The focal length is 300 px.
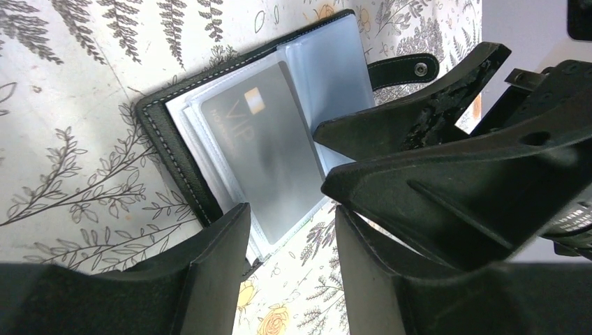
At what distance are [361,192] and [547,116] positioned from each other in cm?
7.5

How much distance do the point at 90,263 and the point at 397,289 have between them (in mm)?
114

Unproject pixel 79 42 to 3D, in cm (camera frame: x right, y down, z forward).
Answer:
(-7.6, -4.5, 10.4)

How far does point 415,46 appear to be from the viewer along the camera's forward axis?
28.1cm

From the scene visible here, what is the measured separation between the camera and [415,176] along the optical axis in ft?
0.404

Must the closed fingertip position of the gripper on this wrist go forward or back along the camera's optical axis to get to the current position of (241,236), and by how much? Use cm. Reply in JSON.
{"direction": "back", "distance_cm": 2.0}

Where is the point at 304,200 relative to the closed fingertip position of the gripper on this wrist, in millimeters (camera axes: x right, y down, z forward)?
(6, 0, 36)

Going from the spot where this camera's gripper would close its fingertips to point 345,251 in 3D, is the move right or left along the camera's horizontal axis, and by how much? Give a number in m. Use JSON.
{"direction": "right", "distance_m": 0.022}

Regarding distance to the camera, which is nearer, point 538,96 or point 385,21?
point 538,96

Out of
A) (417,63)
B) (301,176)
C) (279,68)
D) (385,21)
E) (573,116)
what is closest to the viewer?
(573,116)

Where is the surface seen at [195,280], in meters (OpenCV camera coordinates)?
(-0.024, 0.026, 0.070)

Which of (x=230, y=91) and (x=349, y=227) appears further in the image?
(x=230, y=91)

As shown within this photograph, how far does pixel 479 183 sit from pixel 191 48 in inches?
5.35

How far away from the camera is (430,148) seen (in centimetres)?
12.5

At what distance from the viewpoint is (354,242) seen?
4.09 inches

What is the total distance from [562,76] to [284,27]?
139 millimetres

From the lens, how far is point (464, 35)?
1.216 feet

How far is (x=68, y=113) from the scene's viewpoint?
0.104 m

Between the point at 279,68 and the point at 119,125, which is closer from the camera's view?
the point at 119,125

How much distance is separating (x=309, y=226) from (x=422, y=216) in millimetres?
89

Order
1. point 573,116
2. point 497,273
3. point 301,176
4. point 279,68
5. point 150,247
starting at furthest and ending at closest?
point 301,176
point 279,68
point 150,247
point 573,116
point 497,273

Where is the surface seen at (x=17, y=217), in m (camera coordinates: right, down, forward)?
(-0.092, 0.015, 0.098)

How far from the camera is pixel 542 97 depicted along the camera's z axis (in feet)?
0.466

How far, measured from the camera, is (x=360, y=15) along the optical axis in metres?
0.216

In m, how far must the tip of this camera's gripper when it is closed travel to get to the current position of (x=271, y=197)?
0.022

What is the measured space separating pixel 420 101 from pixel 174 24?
13.8 cm

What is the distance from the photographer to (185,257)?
0.266ft
